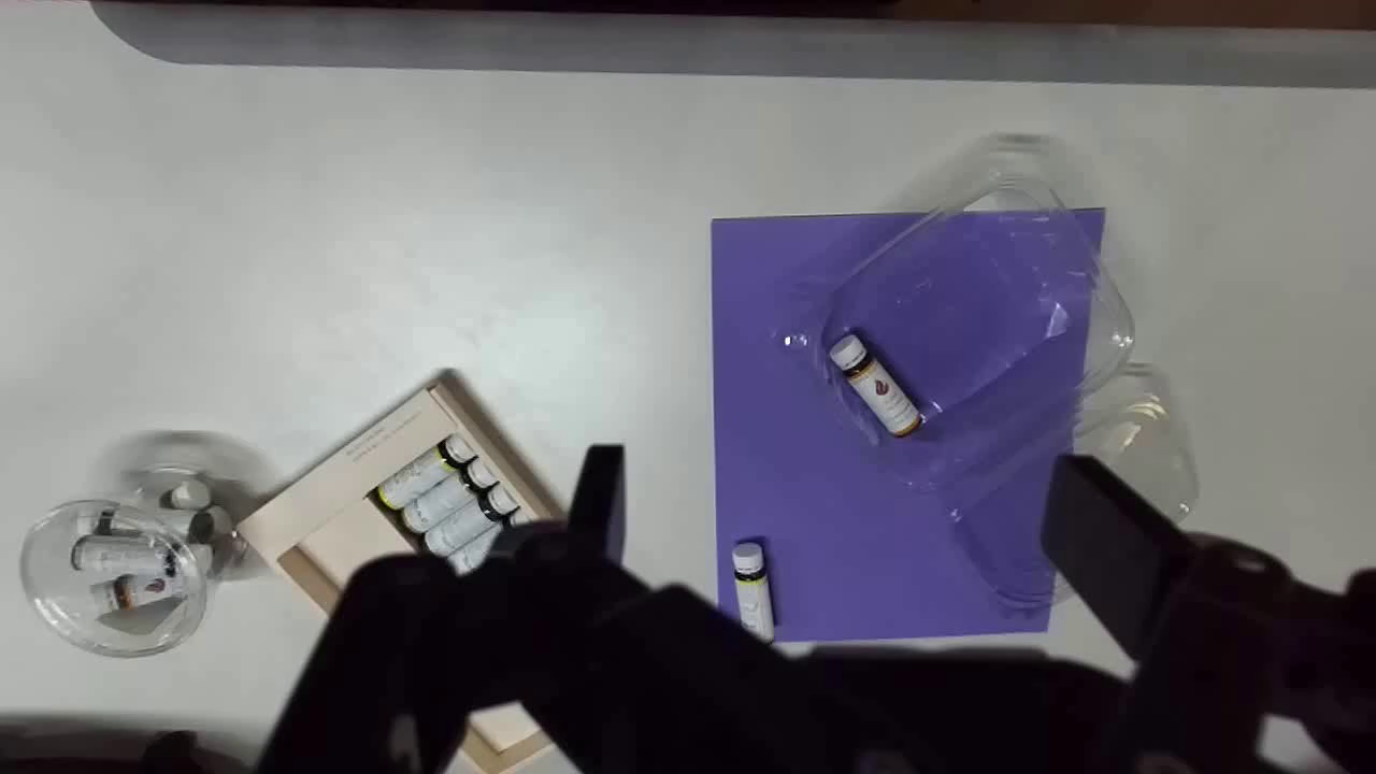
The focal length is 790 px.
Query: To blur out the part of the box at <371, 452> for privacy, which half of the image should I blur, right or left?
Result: left
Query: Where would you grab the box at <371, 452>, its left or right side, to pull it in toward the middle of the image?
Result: right
